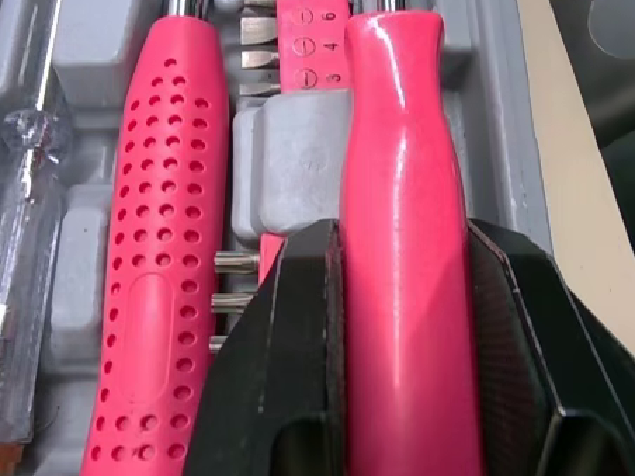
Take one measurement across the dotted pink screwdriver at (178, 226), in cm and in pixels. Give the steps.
Actual span ≈ 2.0 cm
Opposite edges: (111, 218), (221, 232)
Span in the image = √((221 - 111)² + (232 - 218)²) = 111 px
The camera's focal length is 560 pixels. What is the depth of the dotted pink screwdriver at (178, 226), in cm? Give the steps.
Depth = focal length · actual span / span in the image = 560 · 2.0 / 111 = 10.1 cm
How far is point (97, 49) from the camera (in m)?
0.111
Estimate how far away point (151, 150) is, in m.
0.103
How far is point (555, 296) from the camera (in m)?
0.068
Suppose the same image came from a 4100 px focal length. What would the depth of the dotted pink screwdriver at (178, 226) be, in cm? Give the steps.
Depth = focal length · actual span / span in the image = 4100 · 2.0 / 111 = 73.9 cm
